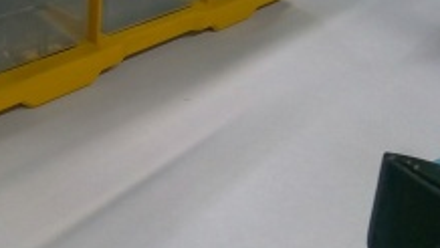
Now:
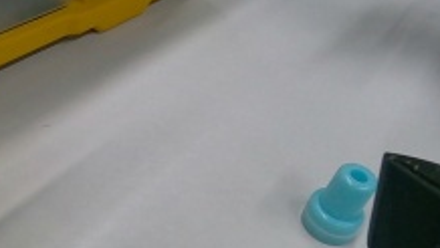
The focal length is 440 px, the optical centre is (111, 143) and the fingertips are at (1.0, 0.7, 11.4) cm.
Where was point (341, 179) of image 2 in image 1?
out of view
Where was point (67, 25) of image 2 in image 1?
[194, 21]
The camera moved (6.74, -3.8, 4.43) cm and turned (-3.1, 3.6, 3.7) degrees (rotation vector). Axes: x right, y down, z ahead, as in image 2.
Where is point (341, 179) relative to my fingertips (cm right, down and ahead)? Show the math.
Same point in image 1: out of view, so can't triangulate
Depth by eye: about 19.5 cm
Right of the camera = (x - centre x) * depth / focal length = (341 - 111) * 19.5 / 440 = 10.2 cm
Down from the camera = (y - centre y) * depth / focal length = (179 - 143) * 19.5 / 440 = 1.6 cm
Offset = (right, down, depth) - fingertips = (10.2, 1.6, 19.5) - (1.0, 0.7, 11.4) = (9.2, 0.9, 8.1) cm
Between the fingers? no
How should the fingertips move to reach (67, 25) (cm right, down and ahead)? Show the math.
Same point in image 1: (194, 21)
Lens distortion: small
With the camera's turn undone = (194, 21) rotated by (3.1, -3.6, -3.7) degrees = (158, -8)
Parallax in x = 158 - 67 = 91 px
Pixels from centre = 158 - 111 = 47 px
Depth = (focal length * move right - pixels from centre * move ahead) / parallax = (440 * 6.74 - 47 * 4.43) / 91 = (2965.6 - 208.21) / 91 = 2757.39 / 91 = 30.3 cm
Right of the camera = (x - centre x) * depth / focal length = (67 - 111) * 30.3 / 440 = -3.0 cm
Down from the camera = (y - centre y) * depth / focal length = (25 - 143) * 30.3 / 440 = -8.1 cm
Offset = (right, down, depth) - fingertips = (-3.0, -8.1, 30.3) - (1.0, 0.7, 11.4) = (-4.0, -8.8, 18.9) cm
Between the fingers? no
